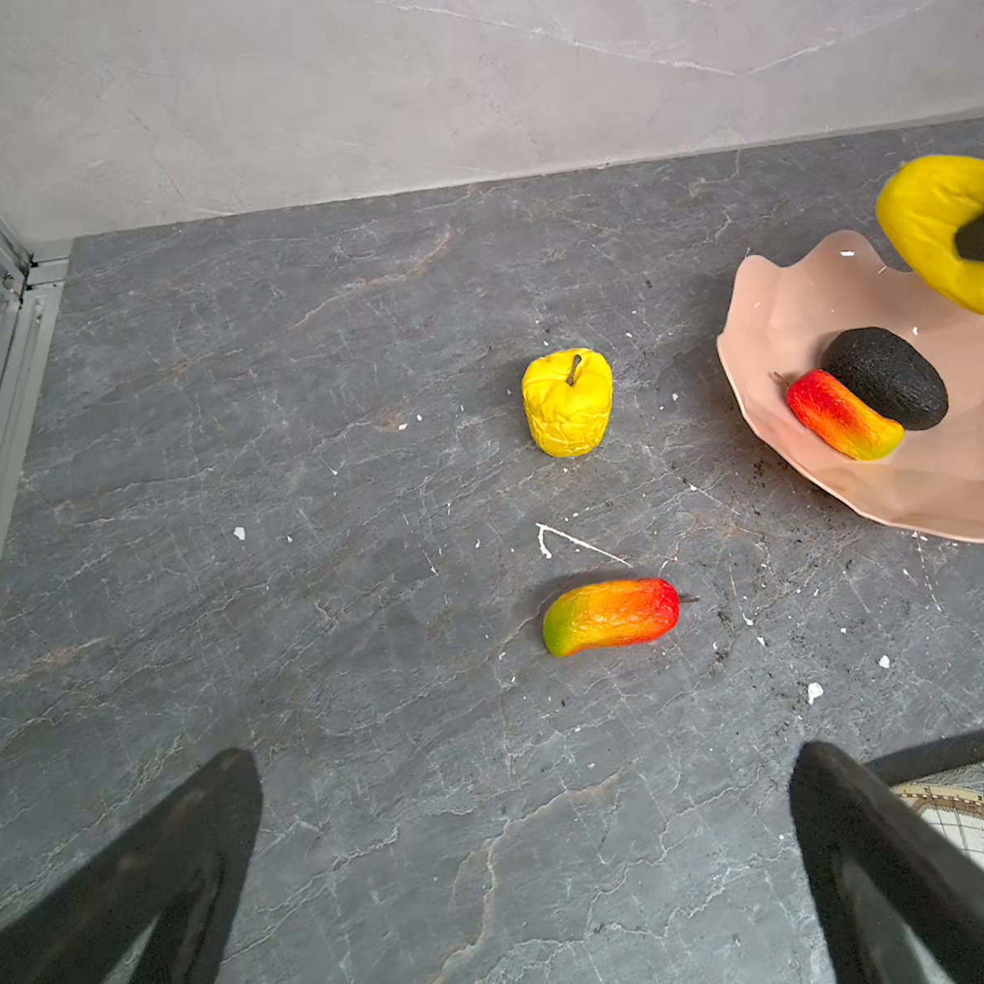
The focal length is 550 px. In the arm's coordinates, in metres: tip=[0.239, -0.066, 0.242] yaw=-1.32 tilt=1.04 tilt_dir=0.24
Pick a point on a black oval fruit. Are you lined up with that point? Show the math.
Black oval fruit: at (887, 375)
Going straight down, the gripper lands at: (515, 833)
Offset right in the image ≈ 0.267 m
Offset up in the image ≈ 0.257 m
Image right, in the arm's axes = (cos(yaw), sin(yaw)) = (cos(-1.32), sin(-1.32)) = (0.248, -0.969)
Image up, in the arm's axes = (-sin(yaw), cos(yaw)) = (0.969, 0.248)
Move = offset right · image right + offset up · image up = 0.267 · (0.248, -0.969) + 0.257 · (0.969, 0.248) = (0.315, -0.195) m
New position = tip + move = (0.239, -0.066) + (0.315, -0.195) = (0.554, -0.261) m
Length of the move = √(0.315² + (-0.195)²) = 0.370 m
Lined up (within 0.02 m)? 0.370 ≥ 0.02, so no
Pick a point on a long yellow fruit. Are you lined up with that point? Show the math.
Long yellow fruit: at (935, 222)
Going straight down, the gripper lands at: (515, 833)
Offset right in the image ≈ 0.243 m
Offset up in the image ≈ 0.276 m
Image right, in the arm's axes = (cos(yaw), sin(yaw)) = (cos(-1.32), sin(-1.32)) = (0.248, -0.969)
Image up, in the arm's axes = (-sin(yaw), cos(yaw)) = (0.969, 0.248)
Move = offset right · image right + offset up · image up = 0.243 · (0.248, -0.969) + 0.276 · (0.969, 0.248) = (0.328, -0.167) m
New position = tip + move = (0.239, -0.066) + (0.328, -0.167) = (0.567, -0.233) m
Length of the move = √(0.328² + (-0.167)²) = 0.368 m
Lined up (within 0.02 m)? 0.368 ≥ 0.02, so no
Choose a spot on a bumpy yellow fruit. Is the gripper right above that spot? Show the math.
Bumpy yellow fruit: at (567, 403)
Going straight down, the gripper lands at: (515, 833)
Offset right in the image ≈ 0.034 m
Offset up in the image ≈ 0.225 m
Image right, in the arm's axes = (cos(yaw), sin(yaw)) = (cos(-1.32), sin(-1.32)) = (0.248, -0.969)
Image up, in the arm's axes = (-sin(yaw), cos(yaw)) = (0.969, 0.248)
Move = offset right · image right + offset up · image up = 0.034 · (0.248, -0.969) + 0.225 · (0.969, 0.248) = (0.226, 0.023) m
New position = tip + move = (0.239, -0.066) + (0.226, 0.023) = (0.465, -0.043) m
Length of the move = √(0.226² + 0.023²) = 0.227 m
Lined up (within 0.02 m)? 0.227 ≥ 0.02, so no
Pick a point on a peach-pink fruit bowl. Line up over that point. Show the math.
Peach-pink fruit bowl: at (976, 476)
Going straight down, the gripper lands at: (515, 833)
Offset right in the image ≈ 0.333 m
Offset up in the image ≈ 0.201 m
Image right, in the arm's axes = (cos(yaw), sin(yaw)) = (cos(-1.32), sin(-1.32)) = (0.248, -0.969)
Image up, in the arm's axes = (-sin(yaw), cos(yaw)) = (0.969, 0.248)
Move = offset right · image right + offset up · image up = 0.333 · (0.248, -0.969) + 0.201 · (0.969, 0.248) = (0.277, -0.273) m
New position = tip + move = (0.239, -0.066) + (0.277, -0.273) = (0.516, -0.339) m
Length of the move = √(0.277² + (-0.273)²) = 0.389 m
Lined up to begin with (within 0.02 m)? 0.389 ≥ 0.02, so no
